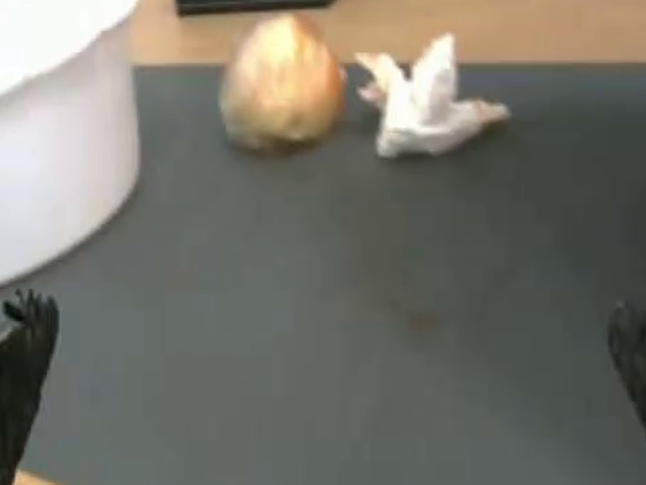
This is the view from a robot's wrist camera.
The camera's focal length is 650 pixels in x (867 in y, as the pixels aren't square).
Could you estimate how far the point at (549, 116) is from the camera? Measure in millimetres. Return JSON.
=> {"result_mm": 463}
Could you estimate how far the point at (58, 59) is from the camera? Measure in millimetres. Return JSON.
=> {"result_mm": 367}
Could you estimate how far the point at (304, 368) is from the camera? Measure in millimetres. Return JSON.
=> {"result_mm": 312}
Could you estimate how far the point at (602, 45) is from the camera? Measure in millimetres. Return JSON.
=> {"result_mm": 546}
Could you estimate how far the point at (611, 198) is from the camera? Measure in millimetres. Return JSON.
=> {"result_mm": 384}
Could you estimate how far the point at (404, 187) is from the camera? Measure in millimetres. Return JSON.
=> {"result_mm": 420}
